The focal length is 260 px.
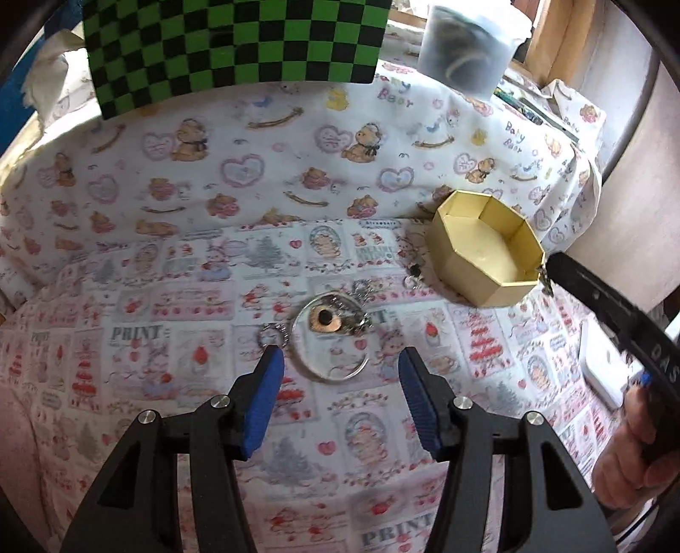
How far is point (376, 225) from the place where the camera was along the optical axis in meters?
0.249

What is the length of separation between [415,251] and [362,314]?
0.296ft

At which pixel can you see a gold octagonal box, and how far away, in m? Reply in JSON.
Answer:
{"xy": [488, 251], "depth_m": 0.251}

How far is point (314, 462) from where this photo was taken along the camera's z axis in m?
0.137

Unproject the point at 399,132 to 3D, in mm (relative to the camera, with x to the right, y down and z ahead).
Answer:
(48, -120, 177)

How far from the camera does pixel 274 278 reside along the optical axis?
20.6 cm

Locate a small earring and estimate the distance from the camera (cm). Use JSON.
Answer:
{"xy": [414, 275], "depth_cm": 22.4}

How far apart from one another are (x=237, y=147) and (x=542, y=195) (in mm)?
363

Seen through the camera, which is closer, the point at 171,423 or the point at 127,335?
the point at 171,423

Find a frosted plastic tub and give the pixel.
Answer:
(467, 47)

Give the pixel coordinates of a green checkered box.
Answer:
(233,43)

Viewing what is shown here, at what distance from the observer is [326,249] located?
22.9 centimetres

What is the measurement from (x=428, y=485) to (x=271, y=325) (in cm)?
16.3

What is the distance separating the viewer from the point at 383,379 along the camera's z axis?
0.173m

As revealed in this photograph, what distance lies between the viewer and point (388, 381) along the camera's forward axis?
0.567ft

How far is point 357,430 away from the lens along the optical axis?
6.00 inches

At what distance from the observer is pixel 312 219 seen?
0.245 metres

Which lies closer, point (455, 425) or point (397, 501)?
point (455, 425)

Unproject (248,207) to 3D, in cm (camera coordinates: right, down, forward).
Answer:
(-7.9, -6.8, 21.5)

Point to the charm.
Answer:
(546, 279)

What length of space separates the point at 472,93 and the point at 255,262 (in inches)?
9.55
